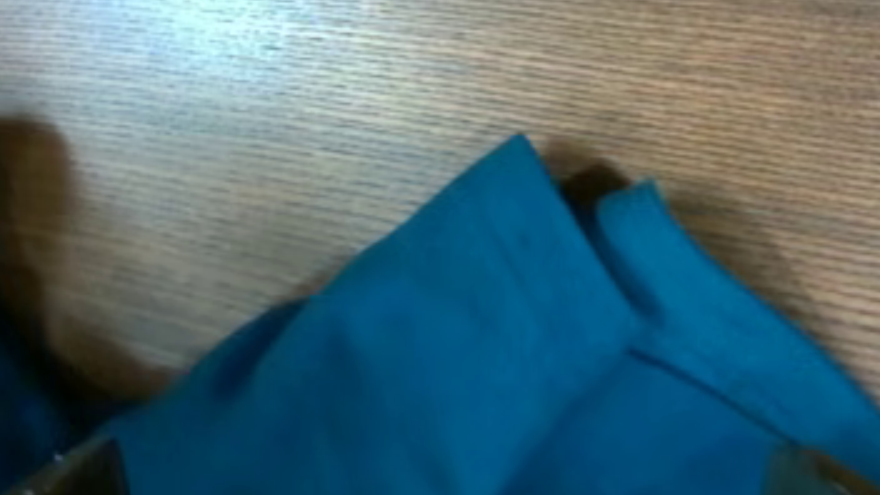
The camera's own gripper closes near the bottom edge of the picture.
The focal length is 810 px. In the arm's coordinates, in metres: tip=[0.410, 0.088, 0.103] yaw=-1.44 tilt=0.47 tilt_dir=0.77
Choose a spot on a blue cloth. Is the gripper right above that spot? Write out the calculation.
Blue cloth: at (456, 456)
Spot straight below the gripper: (582, 318)
Gap right in the image: about -0.030 m
Gap up in the image: about -0.035 m
Image right, in the arm's axes = (cos(yaw), sin(yaw)) = (cos(-1.44), sin(-1.44)) = (0.130, -0.991)
Image up, in the arm's axes = (-sin(yaw), cos(yaw)) = (0.991, 0.130)
Move = gap right * image right + gap up * image up = -0.030 * (0.130, -0.991) + (-0.035) * (0.991, 0.130) = (-0.039, 0.025) m
New position = tip + move = (0.410, 0.088) + (-0.039, 0.025) = (0.371, 0.113) m
Length of the move = sqrt((-0.039)^2 + 0.025^2) = 0.046 m
Lined up (within 0.02 m)? 0.046 >= 0.02, so no
